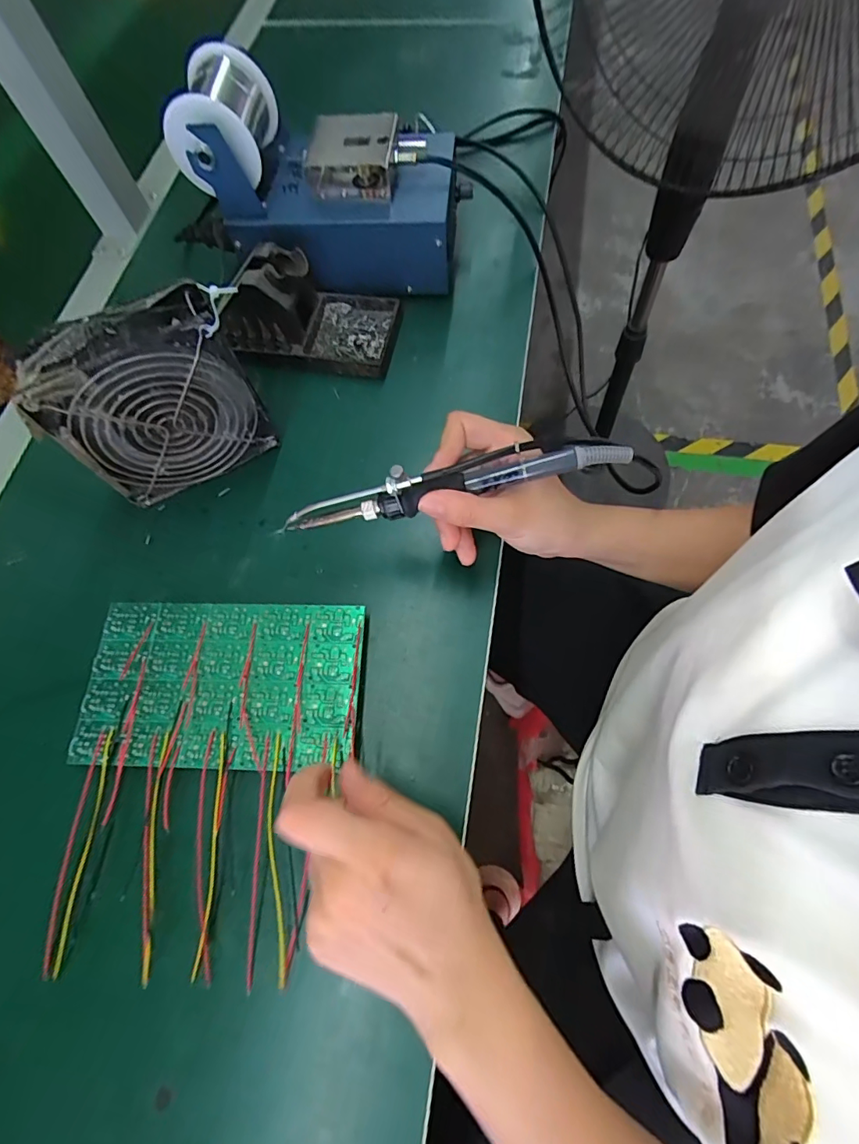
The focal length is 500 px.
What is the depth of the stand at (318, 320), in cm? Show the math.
Edge pixels: (226, 305), (394, 346)
Physical size: about 14.0 cm
Apparent size = sqrt((394 - 226)^2 + (346 - 305)^2) = 173 px
Depth = focal length * physical size / apparent size = 500 * 14.0 / 173 = 40.5 cm
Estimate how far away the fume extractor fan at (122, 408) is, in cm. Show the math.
Edge pixels: (27, 427), (235, 357)
Physical size: about 15.0 cm
Apparent size = sqrt((235 - 27)^2 + (427 - 357)^2) = 219 px
Depth = focal length * physical size / apparent size = 500 * 15.0 / 219 = 34.2 cm
